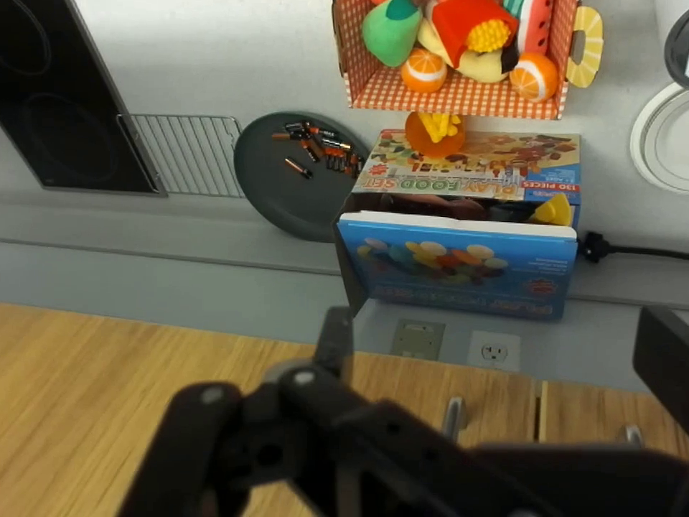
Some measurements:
How far are the point at [74, 459] and the door at [143, 403] from each other, in m? Answer: About 0.042m apart.
